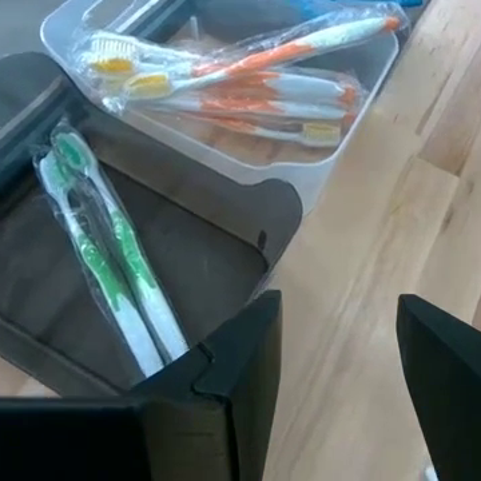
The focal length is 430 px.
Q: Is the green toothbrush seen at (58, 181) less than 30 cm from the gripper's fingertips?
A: Yep.
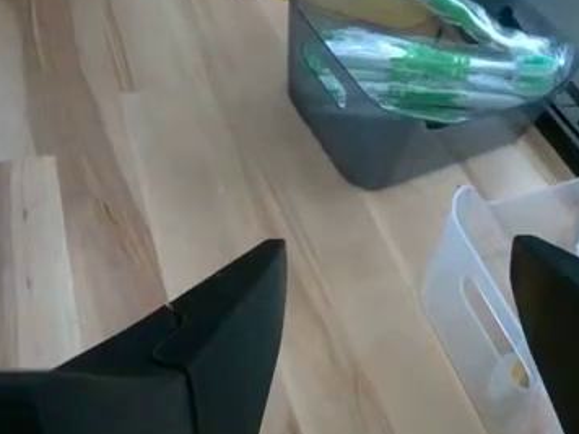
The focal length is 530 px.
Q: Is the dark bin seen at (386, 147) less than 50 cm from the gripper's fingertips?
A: Yep.
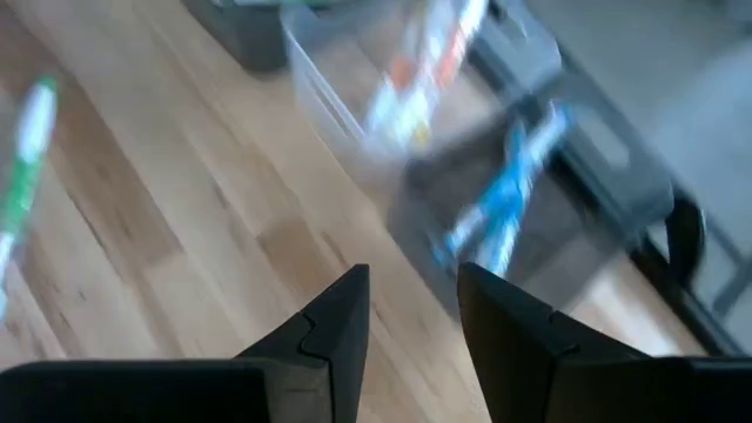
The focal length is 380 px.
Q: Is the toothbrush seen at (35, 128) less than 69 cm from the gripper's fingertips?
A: Yep.
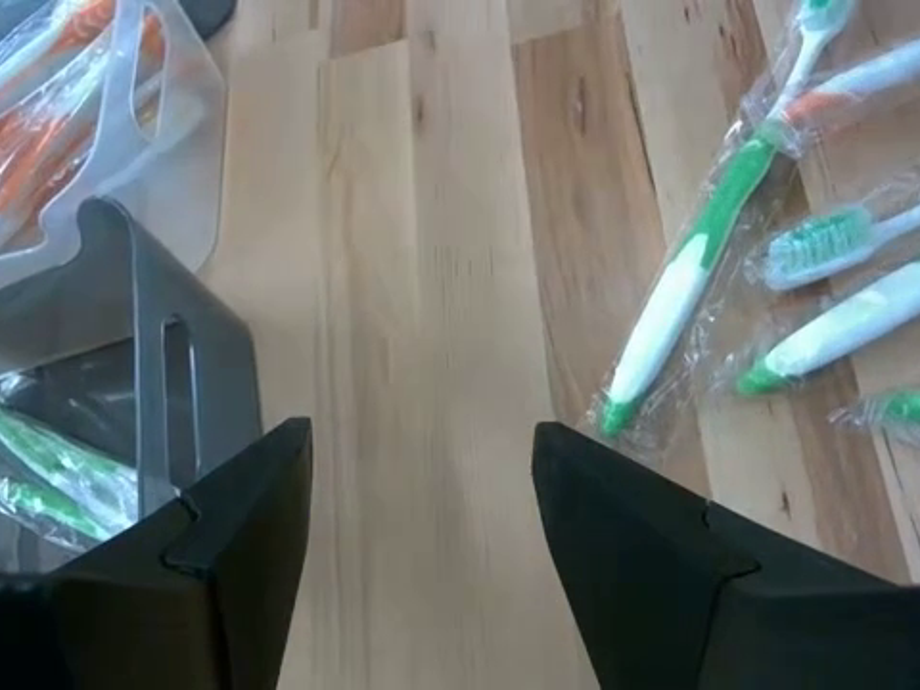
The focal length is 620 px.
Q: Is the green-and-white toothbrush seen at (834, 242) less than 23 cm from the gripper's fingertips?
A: Yep.
